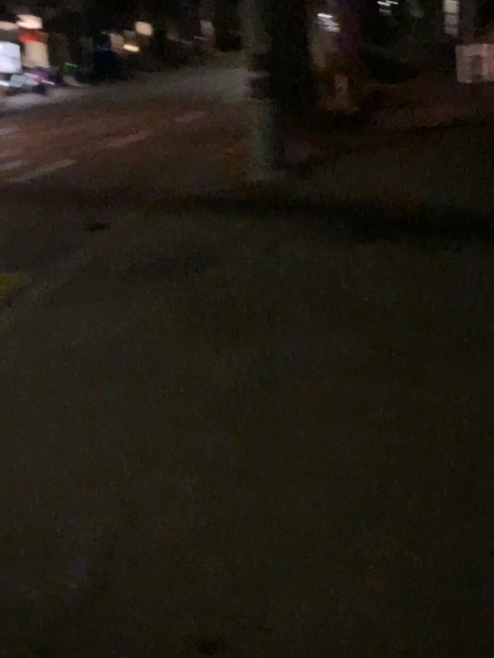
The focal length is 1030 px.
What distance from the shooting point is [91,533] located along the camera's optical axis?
11.4 ft

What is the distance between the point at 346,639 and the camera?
2.71 metres

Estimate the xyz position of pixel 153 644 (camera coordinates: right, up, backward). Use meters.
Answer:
(-0.25, -0.83, -2.74)

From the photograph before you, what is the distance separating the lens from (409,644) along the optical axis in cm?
265

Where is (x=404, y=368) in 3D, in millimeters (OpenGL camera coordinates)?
(758, -192, -4974)

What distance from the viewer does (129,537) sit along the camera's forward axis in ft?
11.2

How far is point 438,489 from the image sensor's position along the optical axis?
3.58 m

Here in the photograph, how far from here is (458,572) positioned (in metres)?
2.99

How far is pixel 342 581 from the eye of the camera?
9.88 feet

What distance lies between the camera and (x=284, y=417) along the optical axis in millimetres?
4470

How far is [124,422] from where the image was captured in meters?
4.58
